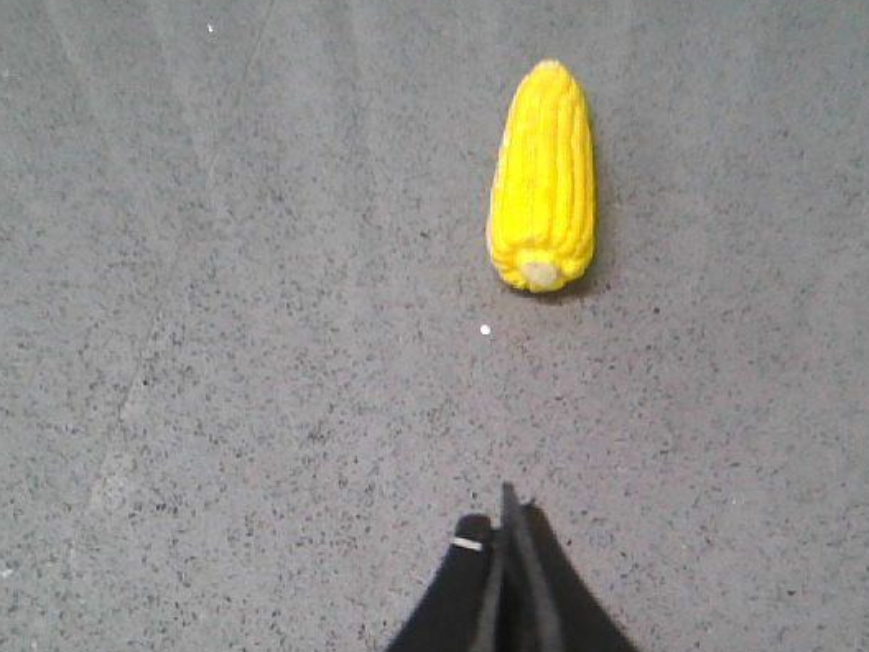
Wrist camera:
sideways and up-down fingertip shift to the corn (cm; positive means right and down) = +2, +0
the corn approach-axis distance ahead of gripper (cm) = 27
